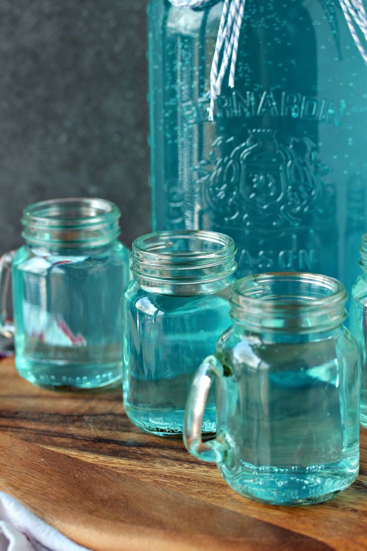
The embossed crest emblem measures 5 cm across.
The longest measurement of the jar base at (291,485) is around 5 cm.
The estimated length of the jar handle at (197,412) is 4 cm.
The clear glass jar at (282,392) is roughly 6 cm across.
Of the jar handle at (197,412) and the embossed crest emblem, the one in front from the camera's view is the jar handle.
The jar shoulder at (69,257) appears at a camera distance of 51 cm.
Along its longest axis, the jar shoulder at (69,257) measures 5 cm.
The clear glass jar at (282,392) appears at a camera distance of 41 cm.
